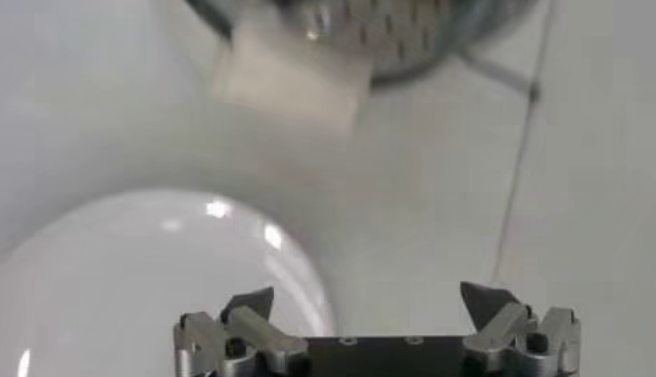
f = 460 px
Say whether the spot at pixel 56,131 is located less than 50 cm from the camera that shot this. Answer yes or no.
yes
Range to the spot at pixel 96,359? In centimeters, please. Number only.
40.7
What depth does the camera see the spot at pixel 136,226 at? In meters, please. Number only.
0.407
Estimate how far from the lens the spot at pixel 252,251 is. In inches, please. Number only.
17.3
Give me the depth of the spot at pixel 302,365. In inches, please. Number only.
5.9
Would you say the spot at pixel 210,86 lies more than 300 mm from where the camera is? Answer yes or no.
yes
